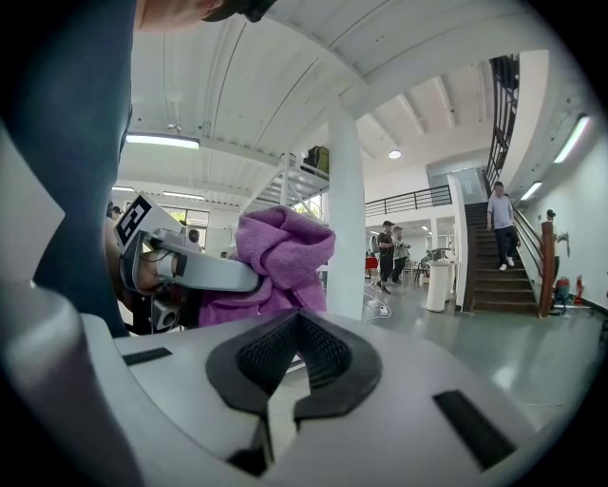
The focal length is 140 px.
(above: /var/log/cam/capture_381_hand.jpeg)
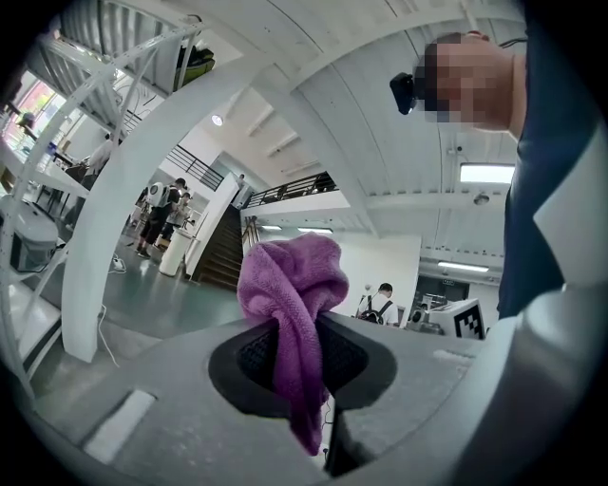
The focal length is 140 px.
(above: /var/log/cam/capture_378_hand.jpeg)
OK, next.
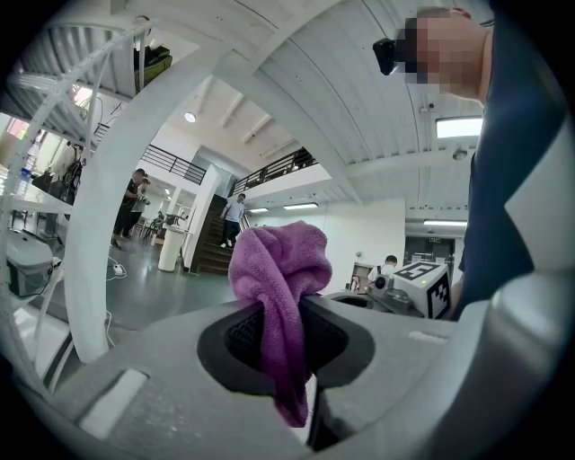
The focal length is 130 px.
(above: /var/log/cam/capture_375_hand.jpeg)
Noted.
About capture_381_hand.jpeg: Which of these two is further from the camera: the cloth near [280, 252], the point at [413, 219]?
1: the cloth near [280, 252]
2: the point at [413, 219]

2: the point at [413, 219]

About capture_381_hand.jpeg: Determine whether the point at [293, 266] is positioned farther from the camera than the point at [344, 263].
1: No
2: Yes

1: No

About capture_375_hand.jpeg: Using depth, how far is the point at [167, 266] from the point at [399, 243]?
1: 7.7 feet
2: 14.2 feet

2: 14.2 feet

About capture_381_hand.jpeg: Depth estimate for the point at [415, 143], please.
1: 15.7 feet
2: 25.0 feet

1: 15.7 feet

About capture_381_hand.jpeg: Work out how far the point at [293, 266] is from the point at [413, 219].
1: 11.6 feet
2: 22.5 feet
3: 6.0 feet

2: 22.5 feet

